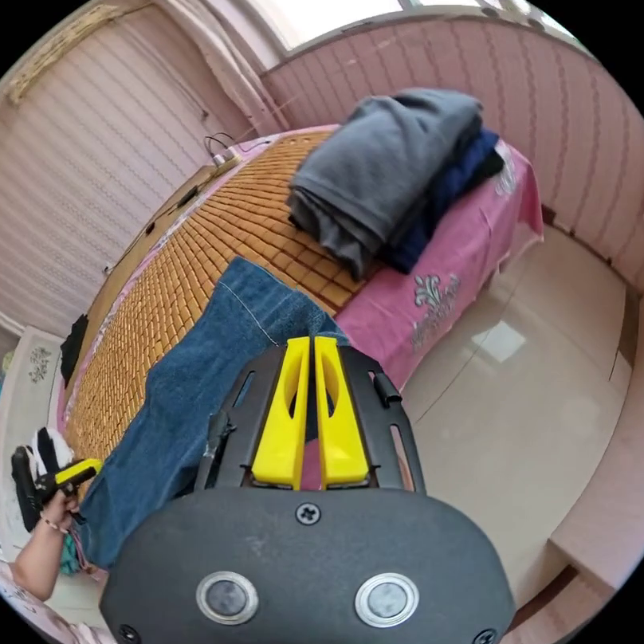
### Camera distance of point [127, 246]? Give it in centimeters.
About 135.4 cm.

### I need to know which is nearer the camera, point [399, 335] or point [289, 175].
It's point [399, 335].

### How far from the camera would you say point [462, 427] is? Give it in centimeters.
Estimated at 54.2 cm.

